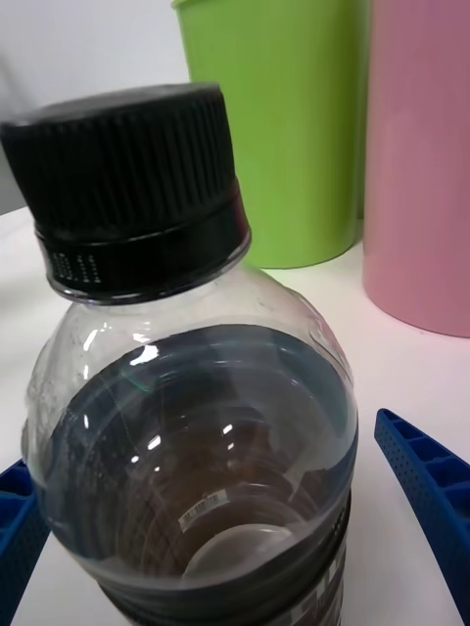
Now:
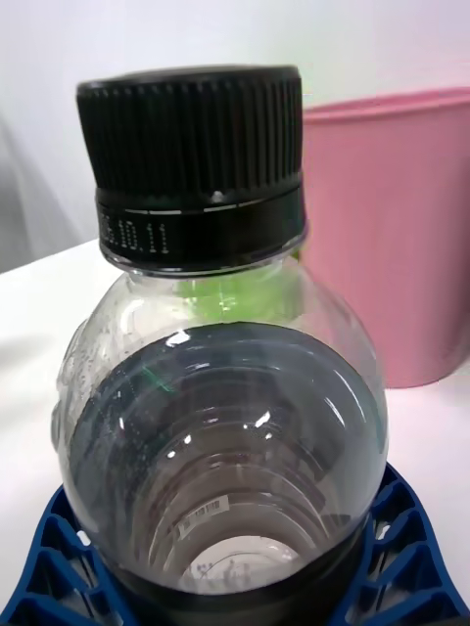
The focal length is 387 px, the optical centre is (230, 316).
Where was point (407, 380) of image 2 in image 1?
out of view
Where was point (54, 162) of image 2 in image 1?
[57, 88]
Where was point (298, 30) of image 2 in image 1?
out of view
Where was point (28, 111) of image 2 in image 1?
[25, 22]
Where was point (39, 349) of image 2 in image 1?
[43, 290]
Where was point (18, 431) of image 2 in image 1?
[16, 382]
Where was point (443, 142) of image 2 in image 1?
out of view
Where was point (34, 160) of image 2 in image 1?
[36, 88]
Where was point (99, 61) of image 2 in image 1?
out of view
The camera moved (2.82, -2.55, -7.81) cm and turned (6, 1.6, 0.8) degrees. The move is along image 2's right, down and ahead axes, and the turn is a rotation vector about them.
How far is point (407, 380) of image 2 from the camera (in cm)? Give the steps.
In image 1: out of view, so can't triangulate
Depth by eye ≈ 34.0 cm
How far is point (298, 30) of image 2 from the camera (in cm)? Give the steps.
In image 1: out of view, so can't triangulate
Depth by eye ≈ 40.3 cm
